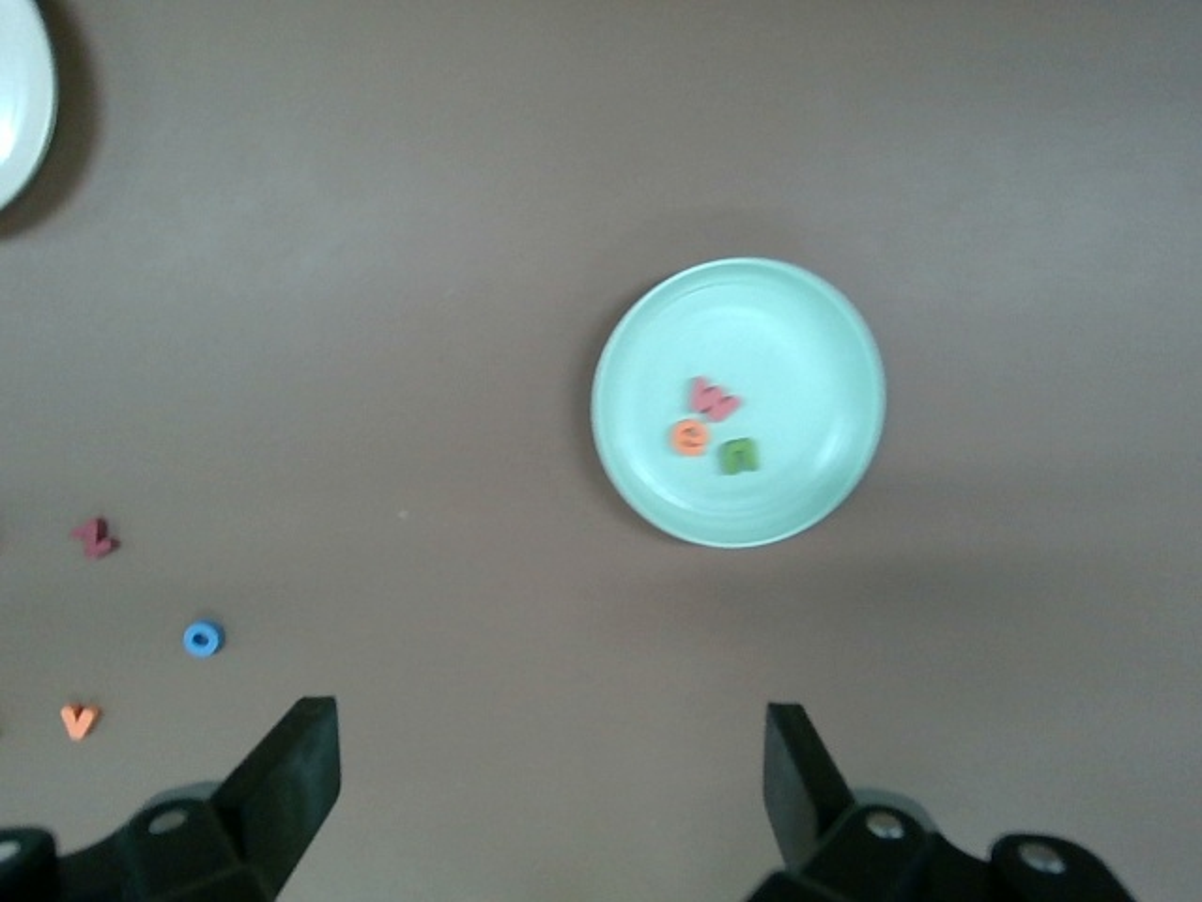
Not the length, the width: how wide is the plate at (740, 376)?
Probably around 20.1 centimeters.
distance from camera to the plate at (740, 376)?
Maybe 51.1 centimeters.
